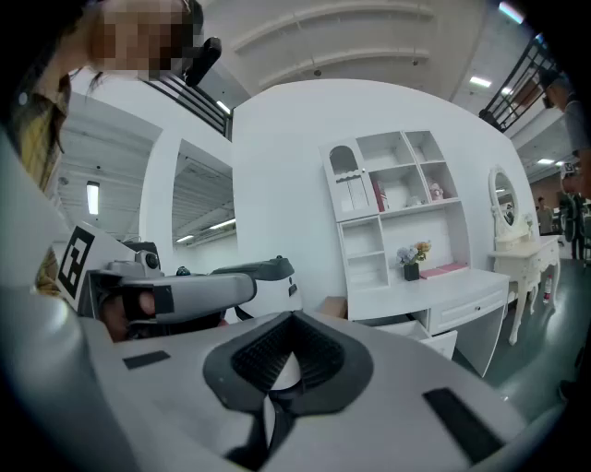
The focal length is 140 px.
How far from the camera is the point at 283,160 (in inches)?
54.17

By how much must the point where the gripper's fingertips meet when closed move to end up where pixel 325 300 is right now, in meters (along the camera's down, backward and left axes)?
(0.445, -0.940, -0.252)

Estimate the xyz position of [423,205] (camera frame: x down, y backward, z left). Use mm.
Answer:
(-231, -738, -877)

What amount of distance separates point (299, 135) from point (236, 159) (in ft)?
2.889

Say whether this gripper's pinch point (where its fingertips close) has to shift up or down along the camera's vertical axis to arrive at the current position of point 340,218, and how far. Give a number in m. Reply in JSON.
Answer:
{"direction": "up", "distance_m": 0.189}

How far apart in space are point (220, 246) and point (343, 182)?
4490mm

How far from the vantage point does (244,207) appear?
1537 millimetres

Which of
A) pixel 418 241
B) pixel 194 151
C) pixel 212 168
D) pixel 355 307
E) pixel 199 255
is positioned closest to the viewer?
pixel 355 307

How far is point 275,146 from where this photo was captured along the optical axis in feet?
4.666

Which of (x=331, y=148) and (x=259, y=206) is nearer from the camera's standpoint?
(x=331, y=148)

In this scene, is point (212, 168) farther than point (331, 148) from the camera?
Yes

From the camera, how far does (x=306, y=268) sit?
1259 mm

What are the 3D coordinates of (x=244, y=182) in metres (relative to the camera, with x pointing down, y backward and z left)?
(-0.685, -1.555, 0.607)

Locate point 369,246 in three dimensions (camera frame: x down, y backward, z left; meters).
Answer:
(0.064, -1.072, -0.621)

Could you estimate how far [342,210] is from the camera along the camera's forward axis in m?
0.921

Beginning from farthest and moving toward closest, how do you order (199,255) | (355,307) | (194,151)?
(199,255), (194,151), (355,307)

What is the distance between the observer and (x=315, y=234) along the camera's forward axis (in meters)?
1.238

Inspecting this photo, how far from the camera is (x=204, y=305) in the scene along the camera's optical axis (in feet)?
0.291

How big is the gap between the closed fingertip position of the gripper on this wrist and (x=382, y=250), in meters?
0.970

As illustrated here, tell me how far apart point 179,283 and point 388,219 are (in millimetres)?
1301

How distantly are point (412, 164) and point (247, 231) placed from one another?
162.6 centimetres

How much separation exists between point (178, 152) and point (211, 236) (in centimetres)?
358.6

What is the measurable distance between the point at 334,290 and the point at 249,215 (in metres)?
1.168

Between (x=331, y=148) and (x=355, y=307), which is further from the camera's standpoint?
(x=331, y=148)

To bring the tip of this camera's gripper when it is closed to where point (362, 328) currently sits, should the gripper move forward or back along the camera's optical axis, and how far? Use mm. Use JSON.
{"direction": "back", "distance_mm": 35}

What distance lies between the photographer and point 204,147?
1.224 m

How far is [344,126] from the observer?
1151mm
